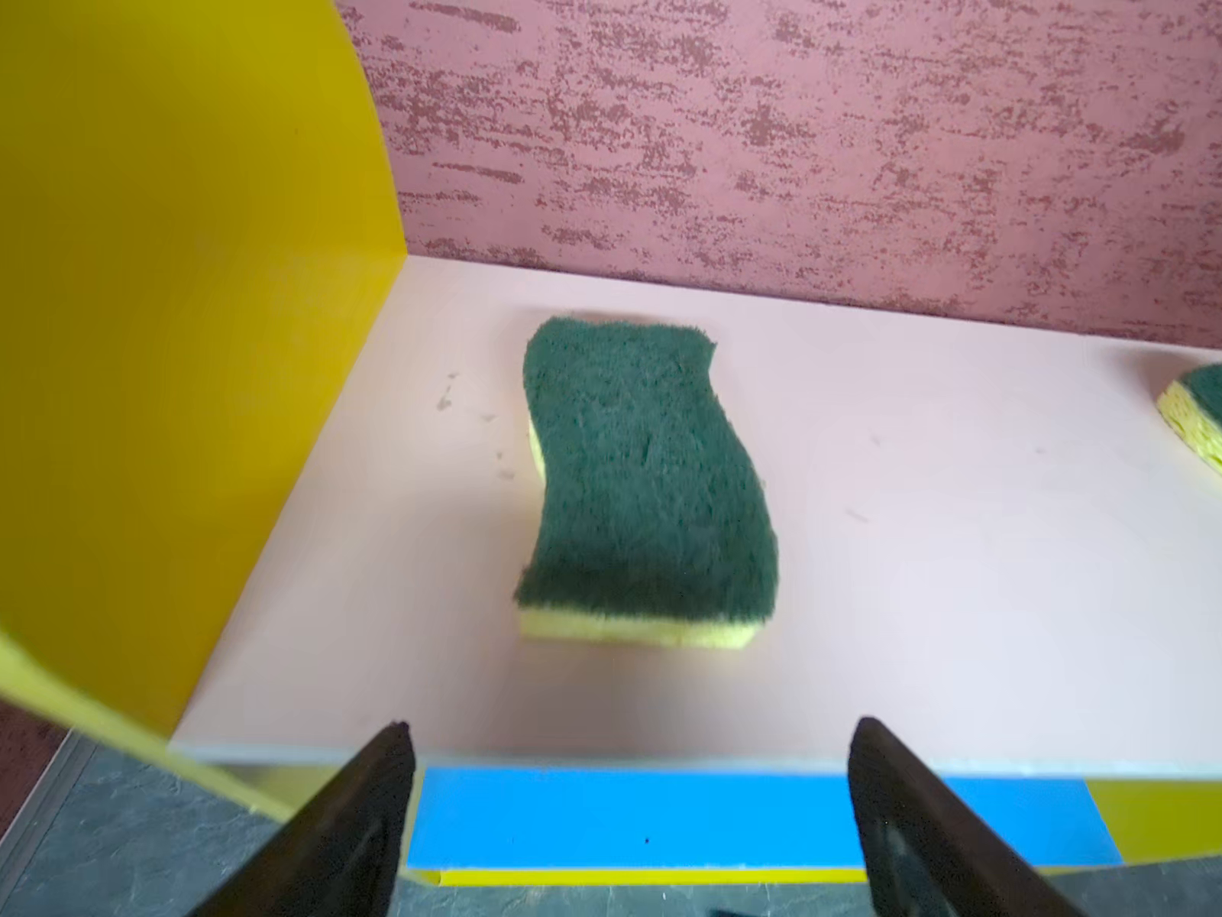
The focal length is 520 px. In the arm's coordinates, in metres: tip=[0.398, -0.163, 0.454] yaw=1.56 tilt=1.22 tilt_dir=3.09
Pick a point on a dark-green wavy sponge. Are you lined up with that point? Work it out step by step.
Dark-green wavy sponge: pixel (648, 476)
Spot straight below the gripper: (607, 801)
Offset right in the image ≈ 0.007 m
Offset up in the image ≈ 0.071 m
Image right, in the arm's axes = (cos(yaw), sin(yaw)) = (cos(1.56), sin(1.56)) = (0.011, 1.000)
Image up, in the arm's axes = (-sin(yaw), cos(yaw)) = (-1.000, 0.011)
Move = offset right × image right + offset up × image up = 0.007 × (0.011, 1.000) + 0.071 × (-1.000, 0.011) = (-0.071, 0.008) m
Target = tip + move = (0.398, -0.163) + (-0.071, 0.008) = (0.327, -0.155) m
Distance to move = √((-0.071)² + 0.008²) = 0.071 m
Lined up (within 0.02 m)? 0.071 ≥ 0.02, so no
